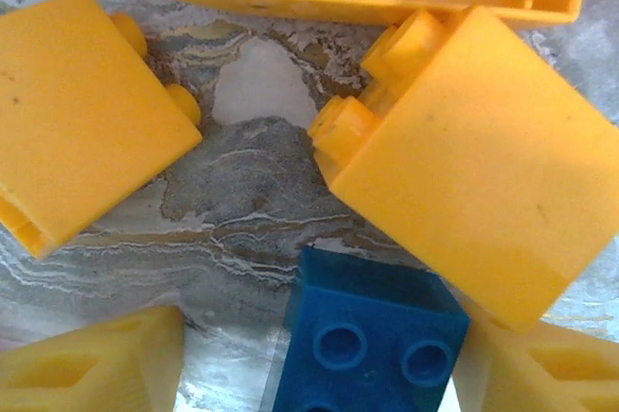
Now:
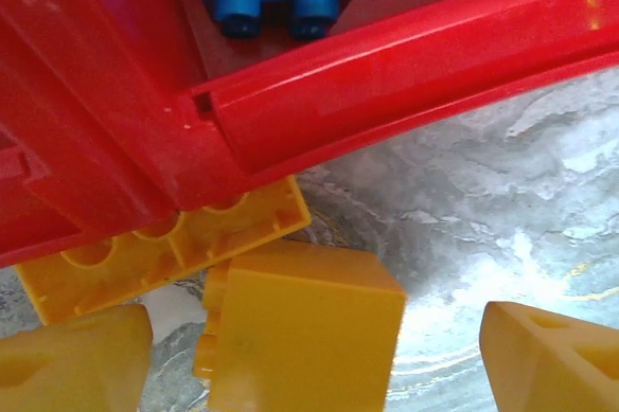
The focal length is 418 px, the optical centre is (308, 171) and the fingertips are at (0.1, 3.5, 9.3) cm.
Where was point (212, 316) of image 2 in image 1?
[389, 79]
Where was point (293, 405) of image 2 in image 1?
[447, 243]
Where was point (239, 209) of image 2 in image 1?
out of view
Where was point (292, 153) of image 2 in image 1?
out of view
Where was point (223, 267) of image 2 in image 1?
[436, 17]
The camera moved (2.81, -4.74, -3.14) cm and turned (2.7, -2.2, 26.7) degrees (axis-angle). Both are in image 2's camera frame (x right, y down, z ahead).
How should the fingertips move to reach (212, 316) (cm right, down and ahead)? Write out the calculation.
In image 1: (389, 79)
Lens distortion: small
With the camera's turn undone = (389, 79) rotated by (-2.7, 2.2, -26.7) degrees = (359, 68)
Parallax in y = 68 − 316 = -248 px
Pixels from centre = 68 − 171 = -103 px
Depth = (focal length × move down − pixels from centre × move ahead) / parallax = (418 × (-4.74) − (-103) × (-3.14)) / (-248) = (-1981.32 − 323.42) / (-248) = -2304.74 / (-248) = 9.3 cm
Right of the camera = (x − centre x) × depth / focal length = (212 − 308) × 9.3 / 418 = -2.1 cm
Down from the camera = (y − centre y) × depth / focal length = (316 − 171) × 9.3 / 418 = 3.2 cm
From the fingertips = (right, down, depth) − fingertips = (-2.1, 3.2, 9.3) − (0.1, 3.5, 9.3) = (-2.2, -0.3, 0.0) cm
Between the fingers? maybe
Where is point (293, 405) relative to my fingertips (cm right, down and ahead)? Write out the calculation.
In image 1: (447, 243)
Lens distortion: small
With the camera's turn undone = (447, 243) rotated by (-2.7, 2.2, -26.7) degrees = (488, 188)
Parallax in y = 188 − 405 = -217 px
Pixels from centre = 188 − 171 = 17 px
Depth = (focal length × move down − pixels from centre × move ahead) / parallax = (418 × (-4.74) − 17 × (-3.14)) / (-217) = (-1981.32 − (-53.38)) / (-217) = -1927.94 / (-217) = 8.9 cm
Right of the camera = (x − centre x) × depth / focal length = (293 − 308) × 8.9 / 418 = -0.3 cm
Down from the camera = (y − centre y) × depth / focal length = (405 − 171) × 8.9 / 418 = 5.0 cm
From the fingertips = (right, down, depth) − fingertips = (-0.3, 5.0, 8.9) − (0.1, 3.5, 9.3) = (-0.4, 1.5, -0.4) cm
Between the fingers? maybe
